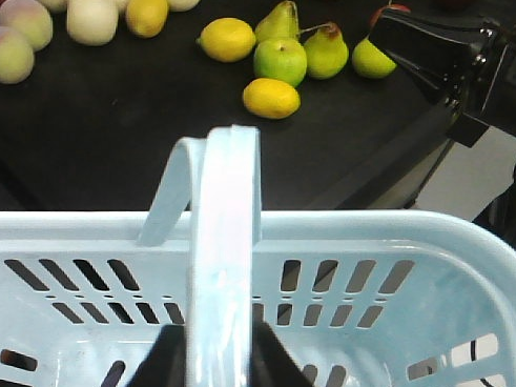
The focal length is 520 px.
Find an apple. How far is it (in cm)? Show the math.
Position in the image: (280, 58)
Endpoints: (254, 52), (305, 65)
Apparent span = √((305 - 254)² + (65 - 52)²) = 53 px
Physical span ≈ 7.7 cm
Distance = focal length · physical span / apparent span = 520 · 7.7 / 53 = 75.5 cm
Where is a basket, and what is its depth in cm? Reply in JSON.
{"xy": [27, 316], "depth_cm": 29.8}
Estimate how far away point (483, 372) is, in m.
0.224
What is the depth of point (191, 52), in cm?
83.1
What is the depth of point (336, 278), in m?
0.259
